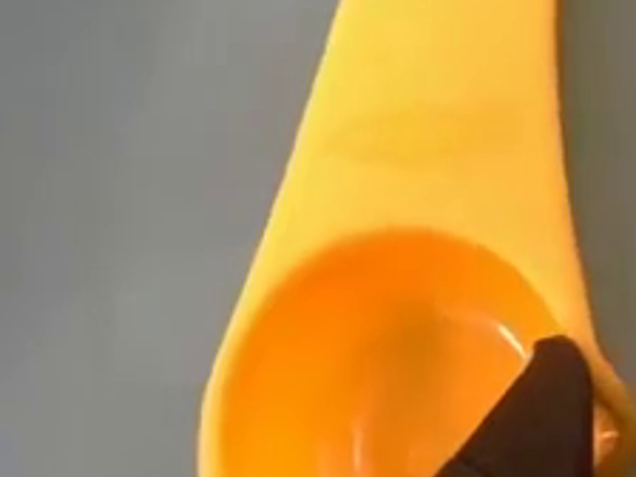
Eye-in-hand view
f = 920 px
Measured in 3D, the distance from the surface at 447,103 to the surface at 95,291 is 7.6 cm.
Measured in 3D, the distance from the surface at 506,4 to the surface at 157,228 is 7.4 cm.
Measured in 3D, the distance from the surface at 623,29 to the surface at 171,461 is 9.6 cm.
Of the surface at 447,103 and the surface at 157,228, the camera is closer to the surface at 447,103.
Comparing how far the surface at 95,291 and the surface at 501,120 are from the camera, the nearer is the surface at 501,120.
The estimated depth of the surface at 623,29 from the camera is 13.6 cm.
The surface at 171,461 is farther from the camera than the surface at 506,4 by 2.3 cm.
